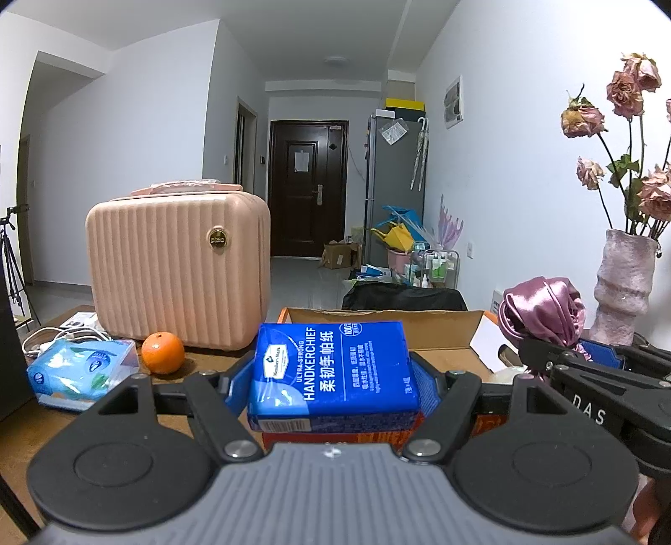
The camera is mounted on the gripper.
Depth to the orange seen at (162,352), please. Answer in meters.
0.36 m
Depth of the blue handkerchief pack seen at (331,373) from the viewer (meters)?
0.13 m
Which is nearer to us in this shot, the pink case seen at (176,268) or the spot at pixel (183,131)?
The pink case seen at (176,268)
How far into the scene is the spot at pixel (383,24), counting from the camera (meters)?
2.23 m
Distance of the spot at pixel (312,95) from the lens (meters)?
4.15 m
Of the spot at pixel (493,320) and the spot at pixel (445,71), which sits deeper in the scene?
The spot at pixel (445,71)
